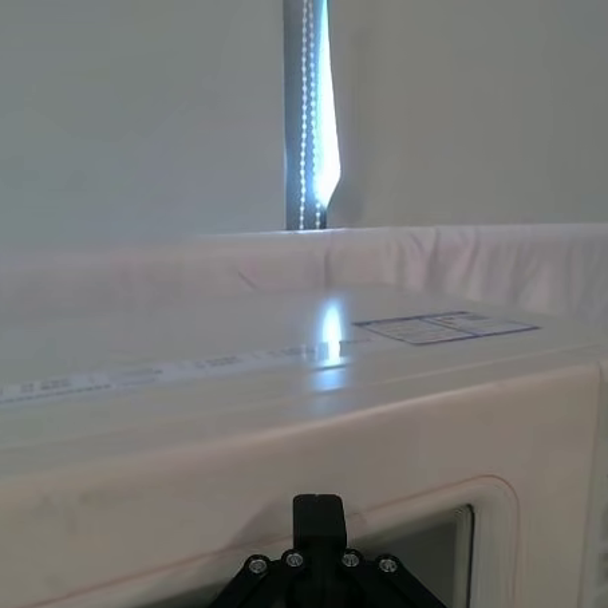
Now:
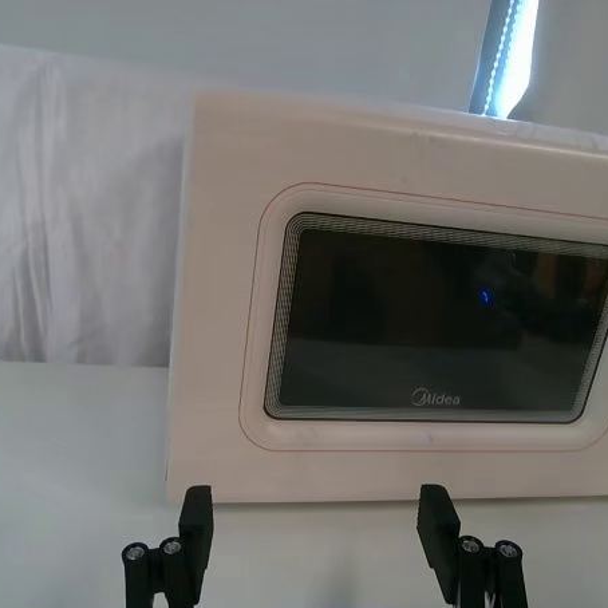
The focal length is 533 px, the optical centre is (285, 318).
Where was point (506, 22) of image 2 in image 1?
[304, 109]
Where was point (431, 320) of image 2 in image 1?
out of view
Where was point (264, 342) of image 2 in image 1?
out of view
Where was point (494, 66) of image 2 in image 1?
[302, 156]
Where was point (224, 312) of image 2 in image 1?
out of view
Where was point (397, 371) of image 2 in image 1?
out of view
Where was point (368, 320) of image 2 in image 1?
out of view
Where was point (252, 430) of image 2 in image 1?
out of view
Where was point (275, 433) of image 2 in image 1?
out of view
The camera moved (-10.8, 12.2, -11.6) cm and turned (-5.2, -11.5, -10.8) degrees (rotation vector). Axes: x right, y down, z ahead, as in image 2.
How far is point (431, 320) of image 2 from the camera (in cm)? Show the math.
Same point in image 1: out of view, so can't triangulate
Depth: about 32.3 cm
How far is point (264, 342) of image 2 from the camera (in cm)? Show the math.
Same point in image 1: out of view, so can't triangulate
Depth: about 29.7 cm
